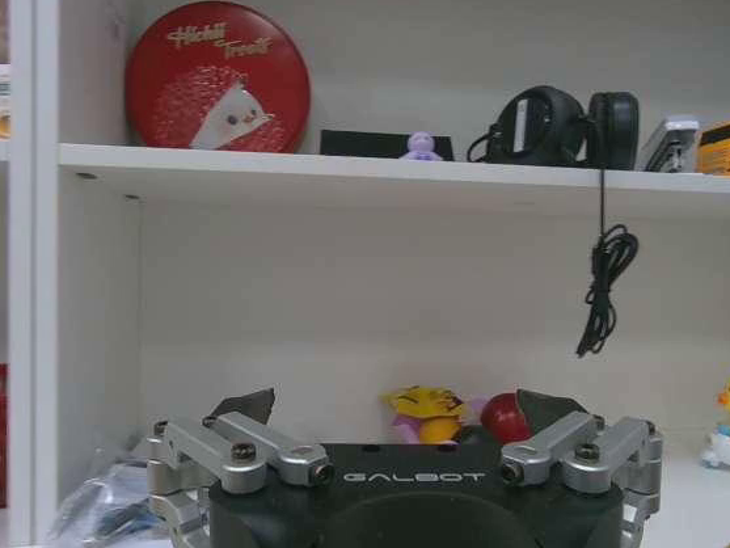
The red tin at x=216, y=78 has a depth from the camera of 0.619 m.
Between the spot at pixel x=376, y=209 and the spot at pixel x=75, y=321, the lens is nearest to the spot at pixel x=75, y=321.
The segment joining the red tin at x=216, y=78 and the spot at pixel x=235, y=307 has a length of 0.293 m.
